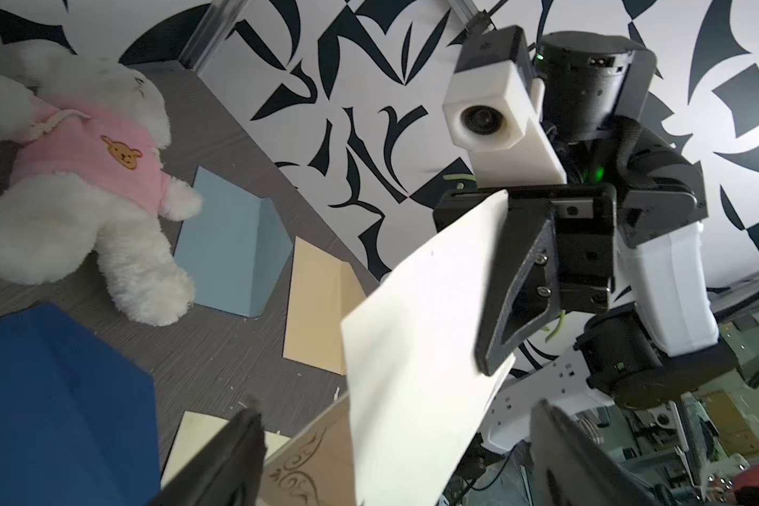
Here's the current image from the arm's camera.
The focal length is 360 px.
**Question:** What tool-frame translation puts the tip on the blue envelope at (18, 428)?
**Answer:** left by 0.305 meters, down by 0.179 meters, forward by 0.127 meters

